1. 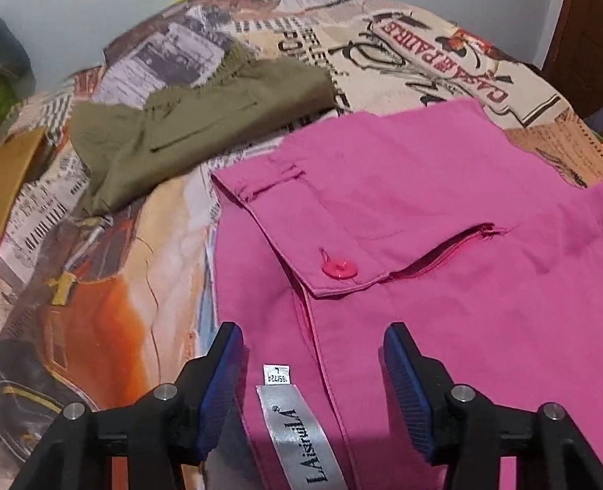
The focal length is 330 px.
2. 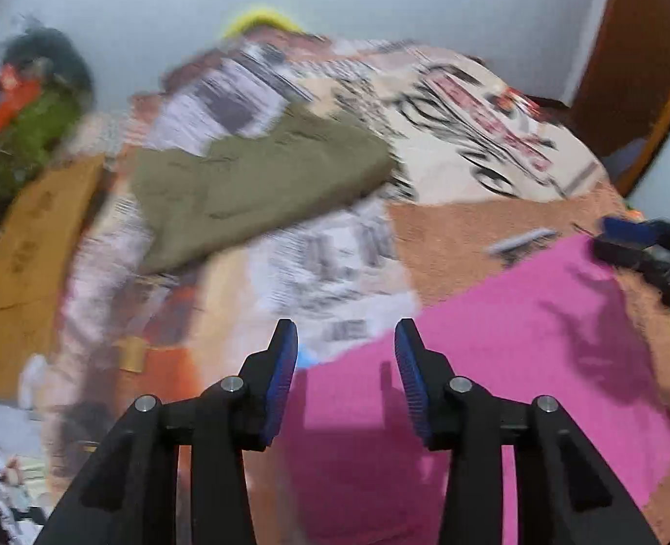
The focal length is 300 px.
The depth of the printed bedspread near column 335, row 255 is 10.6 inches.
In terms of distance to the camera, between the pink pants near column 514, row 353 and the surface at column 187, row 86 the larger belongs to the surface at column 187, row 86.
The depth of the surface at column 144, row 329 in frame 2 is 9.7 inches.
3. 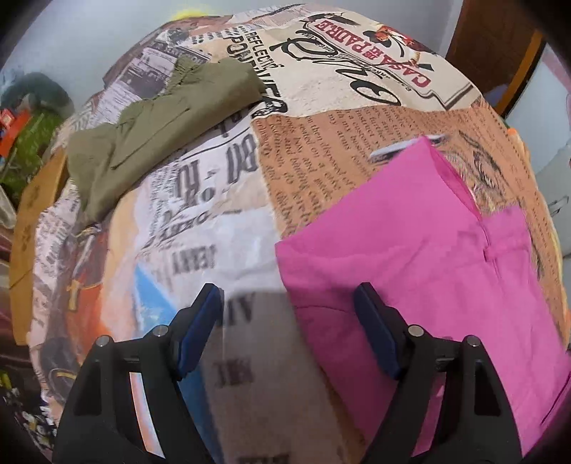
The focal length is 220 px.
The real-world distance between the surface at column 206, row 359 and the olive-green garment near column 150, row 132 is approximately 8.9 inches.
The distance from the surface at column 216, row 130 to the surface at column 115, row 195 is 5.4 inches.
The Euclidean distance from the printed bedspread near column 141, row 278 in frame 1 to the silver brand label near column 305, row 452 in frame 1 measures 6.6 inches.
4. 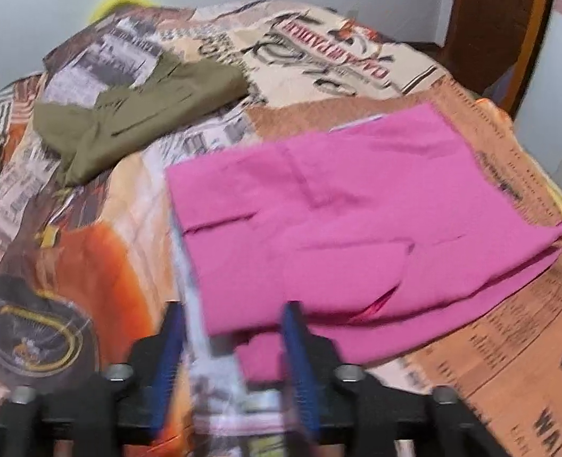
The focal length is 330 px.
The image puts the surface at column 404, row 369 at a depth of 6.3 inches.
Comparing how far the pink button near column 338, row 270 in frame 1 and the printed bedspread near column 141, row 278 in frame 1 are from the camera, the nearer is the pink button.
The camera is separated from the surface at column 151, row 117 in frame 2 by 23.7 inches.
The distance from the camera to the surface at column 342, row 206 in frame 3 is 5.3 inches.
